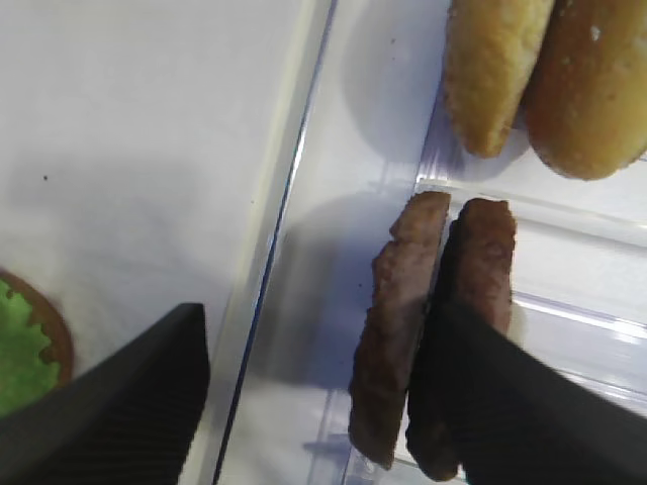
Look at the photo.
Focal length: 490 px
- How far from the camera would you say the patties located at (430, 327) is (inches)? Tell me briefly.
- It's roughly 5.3 inches from the lens.
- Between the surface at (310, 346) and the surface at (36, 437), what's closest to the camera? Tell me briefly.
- The surface at (36, 437).
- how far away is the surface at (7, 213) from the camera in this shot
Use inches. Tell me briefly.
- Somewhere near 9.9 inches.
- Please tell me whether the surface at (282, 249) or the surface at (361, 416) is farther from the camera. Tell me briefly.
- The more distant is the surface at (282, 249).
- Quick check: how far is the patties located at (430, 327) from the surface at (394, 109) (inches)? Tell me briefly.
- Estimated: 4.8 inches.
